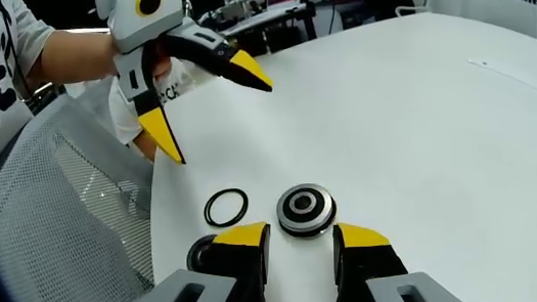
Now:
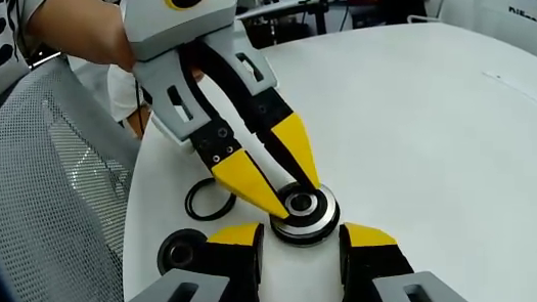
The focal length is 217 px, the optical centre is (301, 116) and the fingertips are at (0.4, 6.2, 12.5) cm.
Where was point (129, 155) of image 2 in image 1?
[143, 174]
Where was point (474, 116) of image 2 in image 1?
[461, 106]
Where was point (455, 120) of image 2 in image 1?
[443, 112]
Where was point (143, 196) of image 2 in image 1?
[164, 211]
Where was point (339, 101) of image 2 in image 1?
[331, 106]
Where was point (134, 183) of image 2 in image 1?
[153, 200]
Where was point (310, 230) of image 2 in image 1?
[313, 224]
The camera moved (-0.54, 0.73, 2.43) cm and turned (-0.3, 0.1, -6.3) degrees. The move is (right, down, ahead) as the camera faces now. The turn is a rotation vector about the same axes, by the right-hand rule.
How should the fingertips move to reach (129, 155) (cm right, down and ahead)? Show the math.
In image 1: (143, 174)
Lens distortion: too large to triangulate
Depth ≈ 21.3 cm
Right of the camera ≈ -22.4 cm
Down from the camera ≈ 5.0 cm
Offset = (right, down, depth) - fingertips = (-22.4, 5.0, 21.3) - (0.4, 6.2, 12.5) = (-22.8, -1.2, 8.8) cm
Is that point where the fingertips would close? no
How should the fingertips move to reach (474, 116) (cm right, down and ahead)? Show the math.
In image 1: (461, 106)
Lens distortion: too large to triangulate
Depth ≈ 20.1 cm
Right of the camera ≈ 20.7 cm
Down from the camera ≈ -0.1 cm
Offset = (right, down, depth) - fingertips = (20.7, -0.1, 20.1) - (0.4, 6.2, 12.5) = (20.3, -6.3, 7.6) cm
Is that point where the fingertips would close? no
